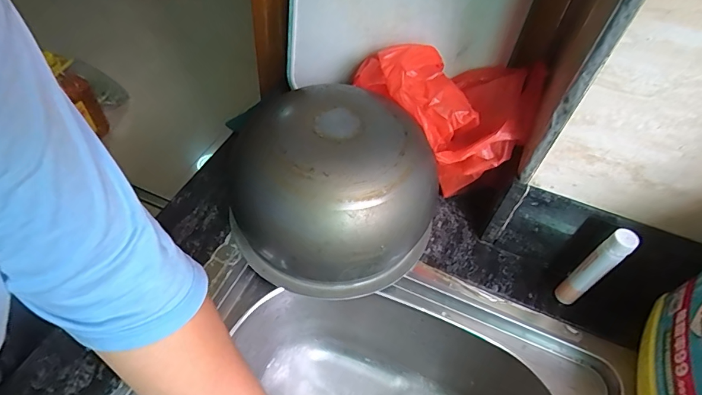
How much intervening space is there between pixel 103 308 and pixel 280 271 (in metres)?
0.178

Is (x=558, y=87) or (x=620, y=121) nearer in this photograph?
(x=620, y=121)

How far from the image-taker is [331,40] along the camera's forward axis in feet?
1.765

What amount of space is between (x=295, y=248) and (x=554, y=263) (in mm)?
281

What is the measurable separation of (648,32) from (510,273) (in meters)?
0.269

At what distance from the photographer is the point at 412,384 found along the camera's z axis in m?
0.558

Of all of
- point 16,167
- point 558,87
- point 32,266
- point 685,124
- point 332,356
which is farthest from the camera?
point 332,356

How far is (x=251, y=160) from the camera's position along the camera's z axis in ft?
1.392

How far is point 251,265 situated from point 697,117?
40.0 cm

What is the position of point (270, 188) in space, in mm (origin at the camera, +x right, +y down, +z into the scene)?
(-74, -8, 390)

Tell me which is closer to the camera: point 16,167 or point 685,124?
point 16,167

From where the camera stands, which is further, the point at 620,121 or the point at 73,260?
the point at 620,121

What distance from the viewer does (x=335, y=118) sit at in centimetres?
40.3

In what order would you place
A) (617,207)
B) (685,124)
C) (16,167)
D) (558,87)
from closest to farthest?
1. (16,167)
2. (685,124)
3. (617,207)
4. (558,87)

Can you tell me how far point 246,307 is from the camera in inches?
17.33

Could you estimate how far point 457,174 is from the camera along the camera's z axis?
46.6cm

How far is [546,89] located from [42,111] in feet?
1.624

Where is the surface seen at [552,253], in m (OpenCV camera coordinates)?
(0.215, 0.060, 0.458)

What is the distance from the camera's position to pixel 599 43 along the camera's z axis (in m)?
0.302

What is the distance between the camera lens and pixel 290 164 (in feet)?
1.235

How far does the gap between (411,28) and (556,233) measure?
0.277 meters

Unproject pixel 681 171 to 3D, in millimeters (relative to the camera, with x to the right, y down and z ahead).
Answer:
(266, -21, 345)

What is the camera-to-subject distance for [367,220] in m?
0.371
